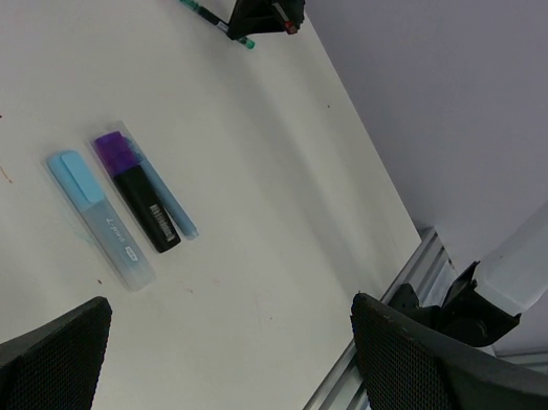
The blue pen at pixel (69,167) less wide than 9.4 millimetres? nope
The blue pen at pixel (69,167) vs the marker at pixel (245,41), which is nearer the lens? the blue pen
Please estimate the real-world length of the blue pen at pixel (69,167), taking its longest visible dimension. ~117 millimetres
